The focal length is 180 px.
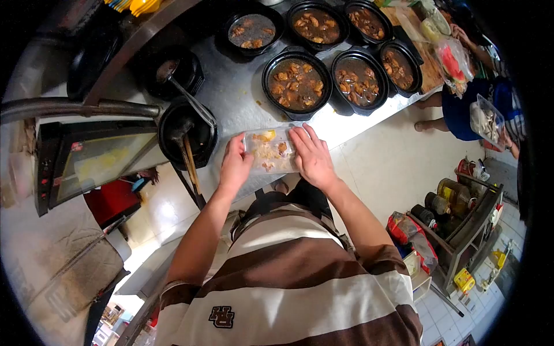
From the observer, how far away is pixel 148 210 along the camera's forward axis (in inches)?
58.34

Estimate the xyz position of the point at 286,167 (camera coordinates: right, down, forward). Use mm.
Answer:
(62, -35, 435)

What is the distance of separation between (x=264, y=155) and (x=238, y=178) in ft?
0.32

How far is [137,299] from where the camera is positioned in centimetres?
67.8

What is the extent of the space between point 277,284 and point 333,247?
13.4cm

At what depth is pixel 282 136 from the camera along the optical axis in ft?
1.38

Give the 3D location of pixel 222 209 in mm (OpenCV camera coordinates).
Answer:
(-80, 57, 359)

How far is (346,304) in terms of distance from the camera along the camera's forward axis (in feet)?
0.59

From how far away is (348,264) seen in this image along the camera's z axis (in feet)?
0.90

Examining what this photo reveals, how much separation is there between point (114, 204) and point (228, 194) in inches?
49.36

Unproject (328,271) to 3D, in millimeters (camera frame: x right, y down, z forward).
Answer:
(116, 155, 261)

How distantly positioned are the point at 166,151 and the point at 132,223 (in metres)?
1.67

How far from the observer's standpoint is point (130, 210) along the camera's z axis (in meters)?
1.32

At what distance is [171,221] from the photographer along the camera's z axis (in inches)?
58.59

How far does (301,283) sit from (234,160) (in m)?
0.28

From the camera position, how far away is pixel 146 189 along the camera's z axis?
1.41 m

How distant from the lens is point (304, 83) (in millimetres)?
396
